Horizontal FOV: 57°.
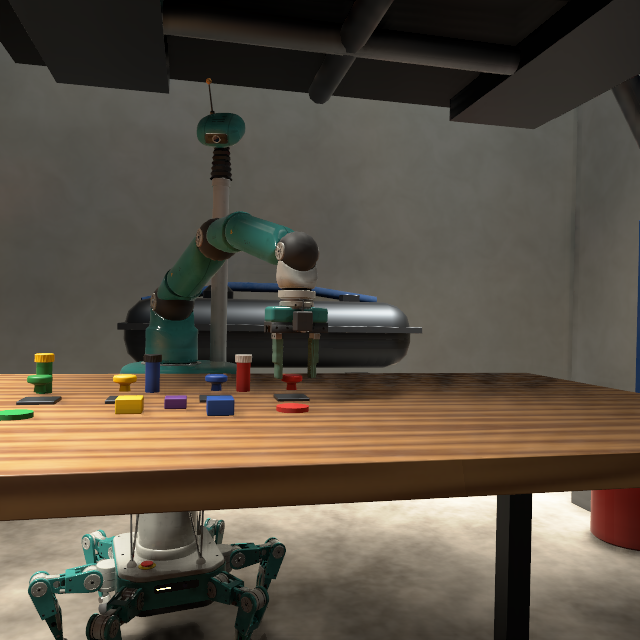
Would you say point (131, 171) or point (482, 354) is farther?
point (482, 354)

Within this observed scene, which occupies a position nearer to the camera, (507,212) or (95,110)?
(95,110)

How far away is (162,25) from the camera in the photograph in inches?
73.42

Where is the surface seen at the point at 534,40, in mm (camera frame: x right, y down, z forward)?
(750, -978, 2049)

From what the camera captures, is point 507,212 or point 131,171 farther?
point 507,212

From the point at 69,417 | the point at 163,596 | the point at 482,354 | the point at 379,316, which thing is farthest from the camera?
the point at 482,354

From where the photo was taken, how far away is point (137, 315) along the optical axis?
136.68 inches

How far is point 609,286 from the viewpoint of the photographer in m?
6.92

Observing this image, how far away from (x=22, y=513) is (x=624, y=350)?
7.16 metres

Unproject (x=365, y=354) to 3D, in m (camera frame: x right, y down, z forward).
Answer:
(0.292, 0.221, 3.756)

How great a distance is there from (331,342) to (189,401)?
2.65m

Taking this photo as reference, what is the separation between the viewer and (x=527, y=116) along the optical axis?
263.8cm

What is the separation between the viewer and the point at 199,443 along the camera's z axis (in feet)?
2.35

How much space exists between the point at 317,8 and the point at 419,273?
5339 mm

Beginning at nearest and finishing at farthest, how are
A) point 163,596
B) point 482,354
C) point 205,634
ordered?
point 163,596 → point 205,634 → point 482,354

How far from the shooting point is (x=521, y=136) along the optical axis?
24.220 ft

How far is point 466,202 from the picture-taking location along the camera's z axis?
23.729 ft

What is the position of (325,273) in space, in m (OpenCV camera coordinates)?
(0.064, -0.544, 6.859)

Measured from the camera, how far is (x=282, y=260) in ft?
3.51

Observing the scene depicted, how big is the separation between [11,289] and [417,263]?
14.867ft

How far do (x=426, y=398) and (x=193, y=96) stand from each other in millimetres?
6185

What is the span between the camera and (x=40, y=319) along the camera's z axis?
20.336 ft

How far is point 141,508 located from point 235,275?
613.0cm
